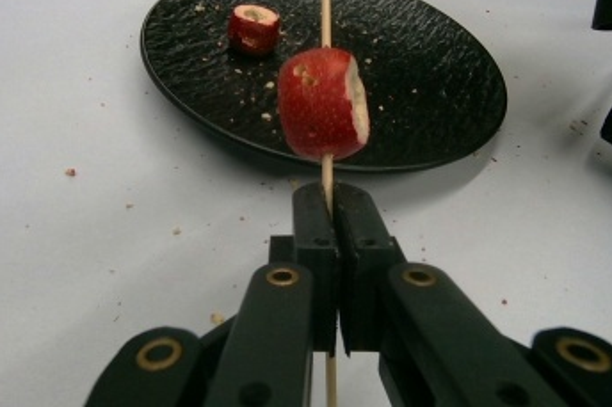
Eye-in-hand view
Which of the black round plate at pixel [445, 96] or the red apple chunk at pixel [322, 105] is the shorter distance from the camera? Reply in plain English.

Of the two, the black round plate at pixel [445, 96] and the red apple chunk at pixel [322, 105], the one nearest the camera is the red apple chunk.

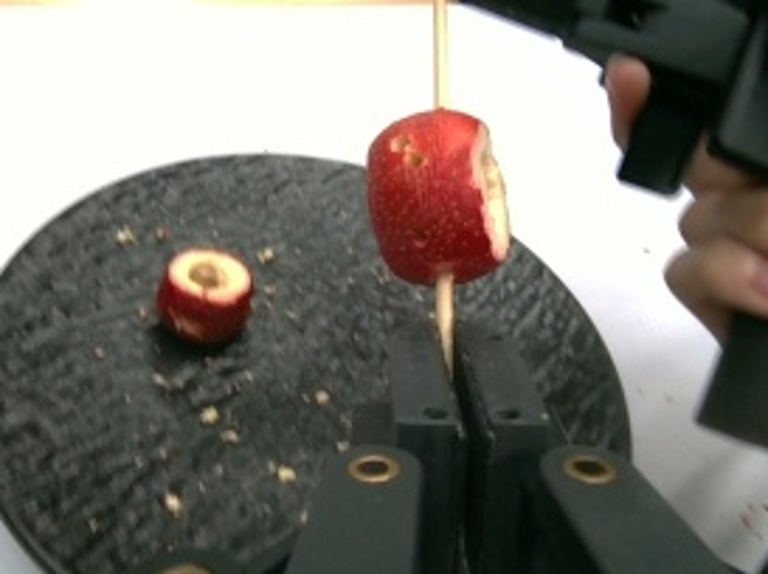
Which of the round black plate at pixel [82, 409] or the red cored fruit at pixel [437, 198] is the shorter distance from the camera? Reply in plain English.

Of the two, the round black plate at pixel [82, 409] and the red cored fruit at pixel [437, 198], the one nearest the camera is the red cored fruit.

